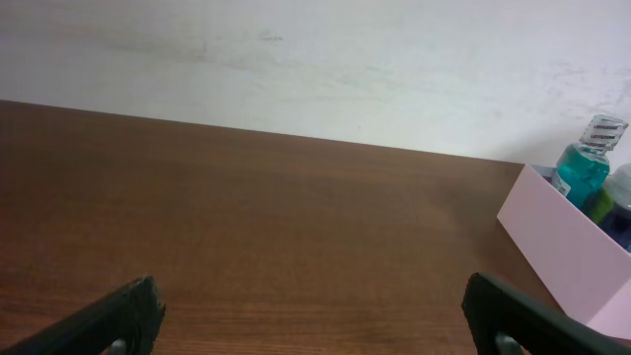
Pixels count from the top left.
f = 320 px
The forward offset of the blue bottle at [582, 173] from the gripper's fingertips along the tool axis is 26 centimeters.
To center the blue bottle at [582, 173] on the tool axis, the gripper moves 31 centimeters right and 8 centimeters down.
